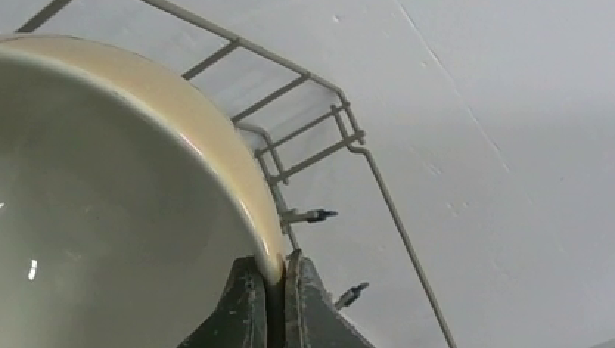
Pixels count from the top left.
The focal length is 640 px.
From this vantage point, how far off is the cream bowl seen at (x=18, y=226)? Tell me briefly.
Estimated at 174 millimeters.
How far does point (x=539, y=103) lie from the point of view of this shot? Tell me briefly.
I'd estimate 506 millimeters.
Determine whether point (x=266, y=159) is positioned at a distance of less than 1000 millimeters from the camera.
yes
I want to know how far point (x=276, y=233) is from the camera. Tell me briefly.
Roughly 138 millimeters from the viewpoint.
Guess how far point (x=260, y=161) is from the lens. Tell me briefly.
About 501 millimeters.
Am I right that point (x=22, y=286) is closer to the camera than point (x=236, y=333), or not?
no
